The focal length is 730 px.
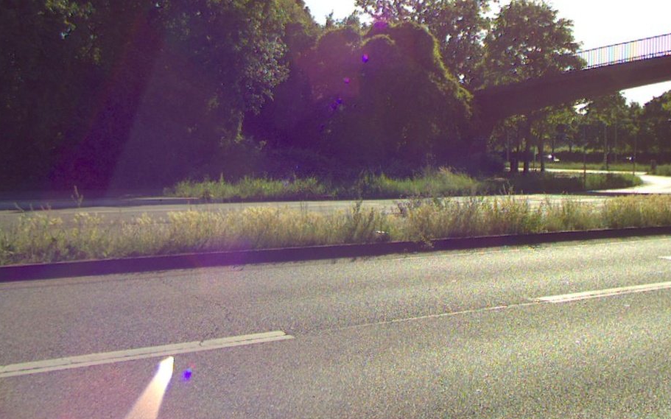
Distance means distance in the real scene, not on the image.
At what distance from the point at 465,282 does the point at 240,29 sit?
22.2 m

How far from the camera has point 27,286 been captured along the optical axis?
796 centimetres

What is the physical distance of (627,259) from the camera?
10689 mm

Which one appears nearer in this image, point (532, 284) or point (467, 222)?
point (532, 284)

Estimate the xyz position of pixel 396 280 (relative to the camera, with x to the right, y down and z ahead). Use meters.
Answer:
(0.73, 0.81, 8.81)

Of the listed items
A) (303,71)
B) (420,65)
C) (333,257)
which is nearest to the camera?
(333,257)

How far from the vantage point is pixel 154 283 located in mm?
8630

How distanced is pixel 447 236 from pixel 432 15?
47.1m

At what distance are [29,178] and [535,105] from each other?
92.4 feet

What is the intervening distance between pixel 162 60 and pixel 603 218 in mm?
20554

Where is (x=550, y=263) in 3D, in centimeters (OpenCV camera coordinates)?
(295, 70, 1018)

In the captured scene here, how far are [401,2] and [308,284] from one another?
5530cm

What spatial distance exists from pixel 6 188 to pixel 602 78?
28.3 m

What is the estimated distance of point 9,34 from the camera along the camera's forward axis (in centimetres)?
2298

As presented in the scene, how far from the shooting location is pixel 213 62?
96.6ft

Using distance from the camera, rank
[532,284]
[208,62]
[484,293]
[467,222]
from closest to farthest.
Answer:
[484,293] < [532,284] < [467,222] < [208,62]

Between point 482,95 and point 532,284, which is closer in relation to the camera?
point 532,284

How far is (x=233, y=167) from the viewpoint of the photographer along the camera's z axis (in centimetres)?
3032

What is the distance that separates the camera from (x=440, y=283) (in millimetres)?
8562

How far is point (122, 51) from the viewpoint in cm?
2803

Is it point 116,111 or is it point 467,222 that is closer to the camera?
point 467,222

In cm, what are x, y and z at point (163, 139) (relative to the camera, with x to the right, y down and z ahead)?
(-681, -267, 2840)

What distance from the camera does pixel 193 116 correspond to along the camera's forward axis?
29464 millimetres
